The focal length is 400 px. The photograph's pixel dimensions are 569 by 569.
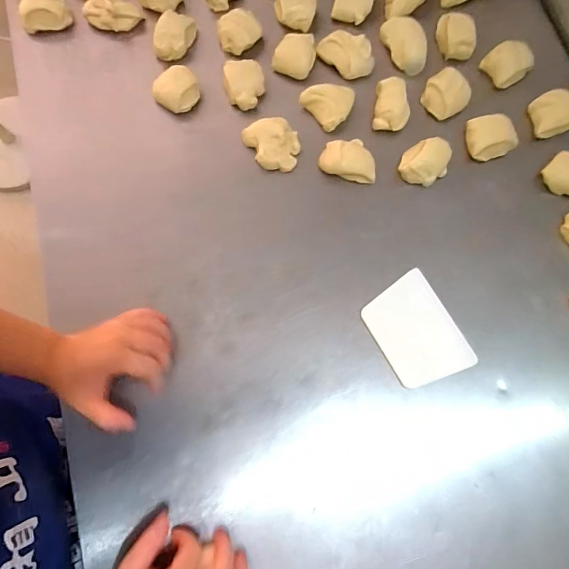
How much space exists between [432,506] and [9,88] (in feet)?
7.493

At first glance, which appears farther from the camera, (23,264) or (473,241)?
(23,264)

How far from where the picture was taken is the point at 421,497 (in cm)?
45.4

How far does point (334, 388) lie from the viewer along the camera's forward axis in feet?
1.571

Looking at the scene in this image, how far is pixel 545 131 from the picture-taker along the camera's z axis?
0.548 metres

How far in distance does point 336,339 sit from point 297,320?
0.175 feet

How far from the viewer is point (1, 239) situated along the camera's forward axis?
142.9 cm

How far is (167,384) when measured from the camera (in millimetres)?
482

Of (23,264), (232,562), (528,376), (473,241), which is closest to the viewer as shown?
(232,562)

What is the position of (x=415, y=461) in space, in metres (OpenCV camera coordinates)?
(0.151, 0.203, 0.464)

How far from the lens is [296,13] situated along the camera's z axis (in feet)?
1.904

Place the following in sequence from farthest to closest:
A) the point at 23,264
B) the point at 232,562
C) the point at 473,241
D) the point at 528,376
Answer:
the point at 23,264, the point at 473,241, the point at 528,376, the point at 232,562

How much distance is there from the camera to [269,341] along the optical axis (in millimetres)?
496

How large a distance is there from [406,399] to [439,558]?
16.9 cm

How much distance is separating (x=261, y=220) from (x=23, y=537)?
418 mm

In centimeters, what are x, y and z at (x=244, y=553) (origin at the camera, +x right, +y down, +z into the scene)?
(-4.3, 29.1, 43.8)

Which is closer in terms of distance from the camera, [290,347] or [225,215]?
[290,347]

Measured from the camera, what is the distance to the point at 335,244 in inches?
21.01

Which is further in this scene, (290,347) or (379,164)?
(379,164)

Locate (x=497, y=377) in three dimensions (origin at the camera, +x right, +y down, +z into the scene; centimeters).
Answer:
(25.4, 11.1, 48.4)

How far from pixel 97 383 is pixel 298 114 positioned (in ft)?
1.429

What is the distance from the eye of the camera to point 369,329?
496 mm

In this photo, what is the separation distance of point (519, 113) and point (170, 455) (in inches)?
25.74
